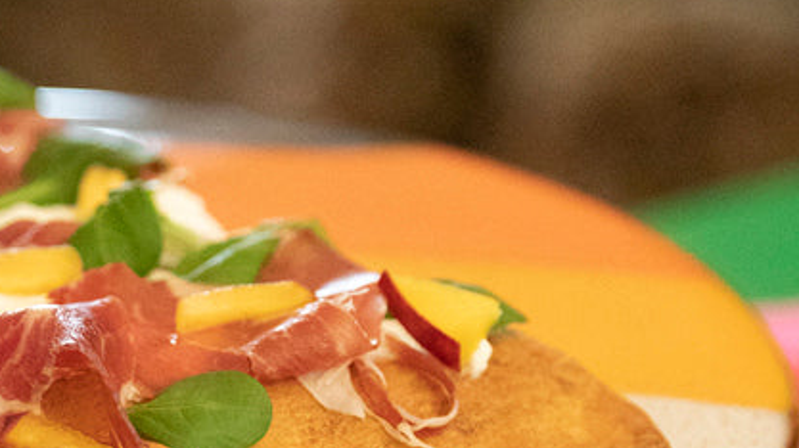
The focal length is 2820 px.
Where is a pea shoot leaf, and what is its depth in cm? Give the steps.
Pixel: (205, 414)
Edge pixels: (131, 420), (273, 408)
Span in the image = sqrt((273 - 131)^2 + (420 - 408)^2) = 143 px
Actual span ≈ 2.4 cm
Distance from the camera = focal length * actual span / span in the image = 2820 * 2.4 / 143 = 47.3 cm
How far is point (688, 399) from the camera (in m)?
0.525
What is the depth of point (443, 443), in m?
0.486
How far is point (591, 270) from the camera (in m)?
0.586
